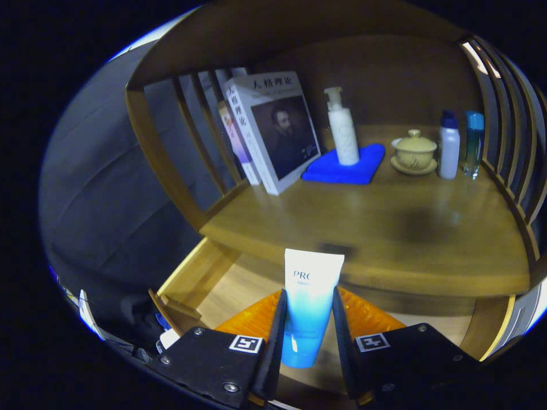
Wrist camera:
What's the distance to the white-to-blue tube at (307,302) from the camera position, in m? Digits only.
0.121
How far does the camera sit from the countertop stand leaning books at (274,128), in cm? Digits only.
31.9
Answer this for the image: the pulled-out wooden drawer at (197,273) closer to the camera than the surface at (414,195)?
no
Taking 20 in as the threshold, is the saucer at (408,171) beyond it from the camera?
no
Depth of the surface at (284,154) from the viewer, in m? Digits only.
0.349
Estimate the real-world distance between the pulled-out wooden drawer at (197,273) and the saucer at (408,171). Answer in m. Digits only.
0.452
